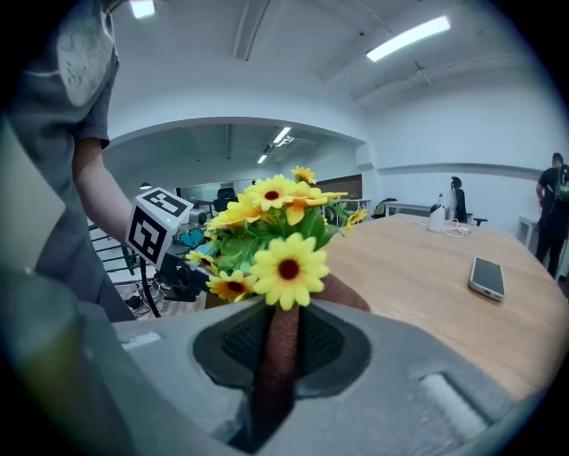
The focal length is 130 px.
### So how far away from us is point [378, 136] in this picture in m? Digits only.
2.36

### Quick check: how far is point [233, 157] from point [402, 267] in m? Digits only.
6.41

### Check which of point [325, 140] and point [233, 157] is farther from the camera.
point [233, 157]

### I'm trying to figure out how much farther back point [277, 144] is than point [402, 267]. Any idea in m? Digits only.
3.90

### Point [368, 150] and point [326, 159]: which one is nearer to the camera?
point [368, 150]

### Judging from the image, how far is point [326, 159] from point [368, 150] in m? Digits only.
1.72

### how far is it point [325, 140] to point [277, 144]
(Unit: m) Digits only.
1.62

